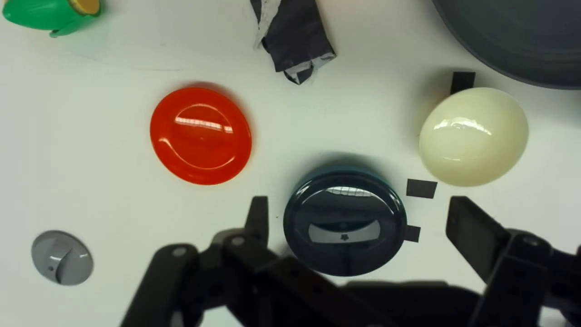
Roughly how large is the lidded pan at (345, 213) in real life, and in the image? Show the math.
Real size ≈ 11.4 cm
Opposite edges: (284, 228), (406, 218)
Size in pixels = √((406 − 284)² + (228 − 218)²) = 122 px
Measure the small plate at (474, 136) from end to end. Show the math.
Real size ≈ 8.3 cm
Opposite edges: (439, 104), (508, 170)
Size in pixels = √((508 − 439)² + (170 − 104)²) = 95 px
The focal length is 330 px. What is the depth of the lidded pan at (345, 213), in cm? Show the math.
Depth = focal length × real size ÷ size in pixels = 330 × 11.4 ÷ 122 = 30.8 cm
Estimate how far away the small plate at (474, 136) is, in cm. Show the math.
Depth = focal length × real size ÷ size in pixels = 330 × 8.3 ÷ 95 = 28.8 cm
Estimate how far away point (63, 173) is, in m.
0.356
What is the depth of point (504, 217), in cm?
32.5
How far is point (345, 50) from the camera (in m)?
0.283
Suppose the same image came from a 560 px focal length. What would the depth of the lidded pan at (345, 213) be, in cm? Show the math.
Depth = focal length × real size ÷ size in pixels = 560 × 11.4 ÷ 122 = 52.3 cm
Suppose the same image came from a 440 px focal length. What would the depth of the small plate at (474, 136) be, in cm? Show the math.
Depth = focal length × real size ÷ size in pixels = 440 × 8.3 ÷ 95 = 38.4 cm
